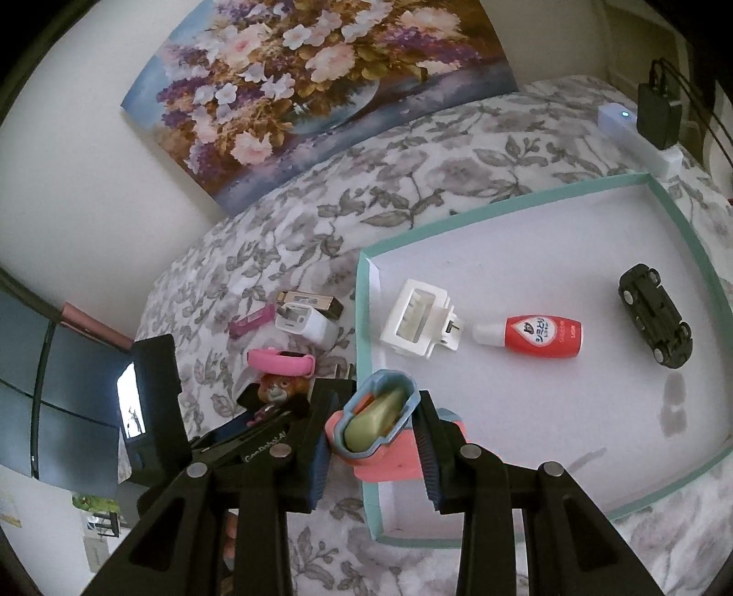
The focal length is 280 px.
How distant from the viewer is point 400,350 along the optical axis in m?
0.200

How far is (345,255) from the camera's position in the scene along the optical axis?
11.55 inches

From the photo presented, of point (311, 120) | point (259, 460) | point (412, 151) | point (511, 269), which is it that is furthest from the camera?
point (311, 120)

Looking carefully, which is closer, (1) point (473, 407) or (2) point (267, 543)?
(2) point (267, 543)

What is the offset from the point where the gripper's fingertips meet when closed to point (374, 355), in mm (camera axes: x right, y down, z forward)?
(1, -11, 91)

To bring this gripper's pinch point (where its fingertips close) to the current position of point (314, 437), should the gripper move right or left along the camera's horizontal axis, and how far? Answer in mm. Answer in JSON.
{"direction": "left", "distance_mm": 19}

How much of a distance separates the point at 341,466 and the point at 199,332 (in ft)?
1.059

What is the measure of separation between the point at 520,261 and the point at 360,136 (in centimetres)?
33.9

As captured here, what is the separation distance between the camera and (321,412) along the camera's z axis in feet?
0.329

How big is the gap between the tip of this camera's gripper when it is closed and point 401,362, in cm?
9.0

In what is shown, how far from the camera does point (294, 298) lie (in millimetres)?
281

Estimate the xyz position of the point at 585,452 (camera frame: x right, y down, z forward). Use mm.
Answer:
(136, 82, 127)

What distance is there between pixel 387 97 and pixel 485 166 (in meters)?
0.208

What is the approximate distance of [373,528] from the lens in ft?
0.489

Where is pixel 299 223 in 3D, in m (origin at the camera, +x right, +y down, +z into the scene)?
(-0.101, -0.140, 0.369)

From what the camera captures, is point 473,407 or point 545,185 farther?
point 545,185

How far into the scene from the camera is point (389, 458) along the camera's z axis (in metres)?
0.152

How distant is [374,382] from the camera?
10.7 centimetres

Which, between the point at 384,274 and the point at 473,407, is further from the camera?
the point at 384,274

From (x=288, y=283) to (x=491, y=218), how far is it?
23.2 centimetres

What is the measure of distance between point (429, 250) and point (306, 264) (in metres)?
0.152

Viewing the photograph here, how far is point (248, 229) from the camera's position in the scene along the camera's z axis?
45.1cm

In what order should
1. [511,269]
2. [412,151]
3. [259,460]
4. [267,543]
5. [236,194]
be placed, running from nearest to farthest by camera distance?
[267,543]
[259,460]
[511,269]
[412,151]
[236,194]

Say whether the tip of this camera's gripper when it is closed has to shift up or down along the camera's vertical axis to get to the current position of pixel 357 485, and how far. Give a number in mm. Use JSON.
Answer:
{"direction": "down", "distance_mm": 91}

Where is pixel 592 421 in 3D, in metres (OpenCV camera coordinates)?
(0.142, 0.063, 0.132)

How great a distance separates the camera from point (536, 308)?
178mm

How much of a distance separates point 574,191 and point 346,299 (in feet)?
0.768
